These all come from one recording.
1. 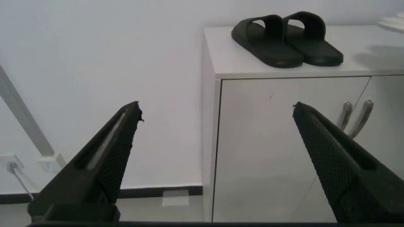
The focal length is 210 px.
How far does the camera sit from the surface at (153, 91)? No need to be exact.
61 cm from the camera.
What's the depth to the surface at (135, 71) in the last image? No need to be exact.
Looks like 57 cm.
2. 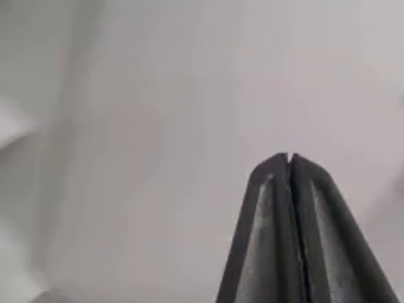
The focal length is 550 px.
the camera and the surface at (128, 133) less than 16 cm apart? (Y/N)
N.
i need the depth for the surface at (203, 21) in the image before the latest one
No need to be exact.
Approximately 51 cm.
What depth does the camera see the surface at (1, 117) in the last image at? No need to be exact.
Maybe 38 cm.
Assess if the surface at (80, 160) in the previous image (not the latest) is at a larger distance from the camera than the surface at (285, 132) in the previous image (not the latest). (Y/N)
N.
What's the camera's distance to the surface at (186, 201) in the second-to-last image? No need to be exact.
Maybe 88 cm.
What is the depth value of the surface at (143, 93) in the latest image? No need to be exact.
About 37 cm from the camera.
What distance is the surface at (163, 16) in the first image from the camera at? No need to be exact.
The surface at (163, 16) in the first image sits about 49 cm away.
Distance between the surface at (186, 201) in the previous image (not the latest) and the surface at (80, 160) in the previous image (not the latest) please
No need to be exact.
approx 87 cm
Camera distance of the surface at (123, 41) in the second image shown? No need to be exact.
Roughly 35 cm from the viewpoint.
